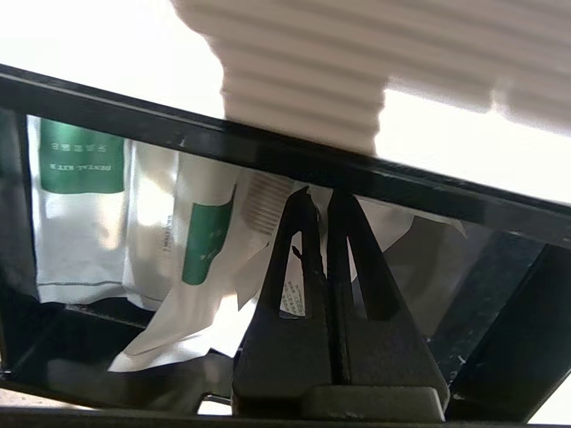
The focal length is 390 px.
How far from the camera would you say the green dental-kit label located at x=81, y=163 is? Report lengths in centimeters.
13.4
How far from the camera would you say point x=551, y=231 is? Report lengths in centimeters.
9.2
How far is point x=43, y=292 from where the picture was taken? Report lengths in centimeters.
16.5
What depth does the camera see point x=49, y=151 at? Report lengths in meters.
0.130
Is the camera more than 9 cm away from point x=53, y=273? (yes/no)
Yes.
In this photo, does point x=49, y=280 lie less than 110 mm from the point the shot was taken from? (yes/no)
No.
